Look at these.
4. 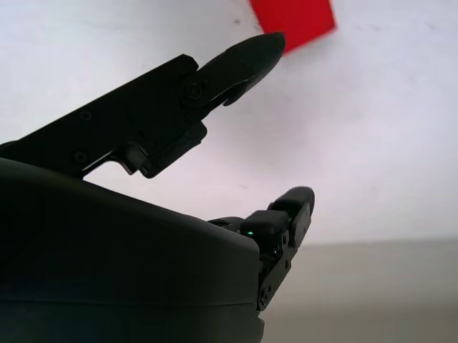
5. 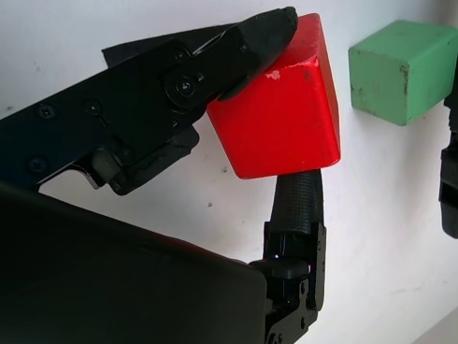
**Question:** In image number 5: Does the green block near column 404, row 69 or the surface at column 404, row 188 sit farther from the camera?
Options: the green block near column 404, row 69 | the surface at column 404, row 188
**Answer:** the surface at column 404, row 188

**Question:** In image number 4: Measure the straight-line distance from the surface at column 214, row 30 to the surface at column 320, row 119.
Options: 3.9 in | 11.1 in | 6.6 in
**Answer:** 6.6 in

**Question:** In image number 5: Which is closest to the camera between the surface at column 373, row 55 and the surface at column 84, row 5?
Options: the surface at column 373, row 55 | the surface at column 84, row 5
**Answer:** the surface at column 84, row 5

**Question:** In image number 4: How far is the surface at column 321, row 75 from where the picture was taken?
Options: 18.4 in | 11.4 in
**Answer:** 11.4 in

